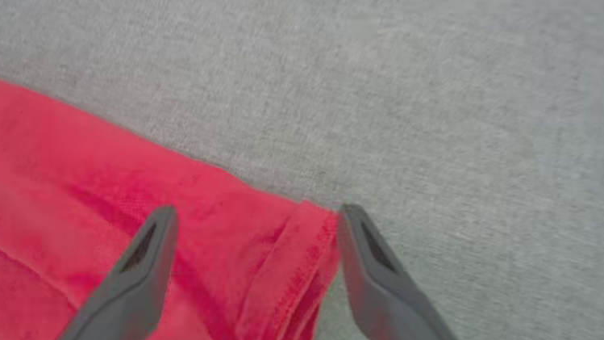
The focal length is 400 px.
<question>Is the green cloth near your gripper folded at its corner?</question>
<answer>The cloth is red, not green.</answer>
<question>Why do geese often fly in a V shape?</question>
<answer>Flying in a V lets each goose save energy by using the lift from the bird ahead.</answer>
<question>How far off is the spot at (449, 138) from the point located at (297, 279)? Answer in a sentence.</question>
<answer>In the real scene, the point located at (297, 279) and the spot at (449, 138) are separated by 10.0 cm, point to point.</answer>
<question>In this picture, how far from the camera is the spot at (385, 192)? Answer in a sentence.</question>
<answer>In this image, the depth of the spot at (385, 192) is roughly 18.6 cm.</answer>
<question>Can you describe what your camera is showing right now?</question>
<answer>A piece of bright red fabric lies on a plain grey surface, filling the lower left of the view. The dark tips of my gripper are on either side of one corner of the fabric, where it looks folded or creased. The rest of the surface is empty.</answer>
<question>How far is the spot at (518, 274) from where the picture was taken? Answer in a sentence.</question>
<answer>The distance from the camera to the spot at (518, 274) is 18.0 cm.</answer>
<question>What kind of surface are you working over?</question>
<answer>A plain grey, fabric-like surface.</answer>
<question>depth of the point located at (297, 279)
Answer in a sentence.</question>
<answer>From the viewpoint of this photo, the point located at (297, 279) is 14.5 cm away.</answer>
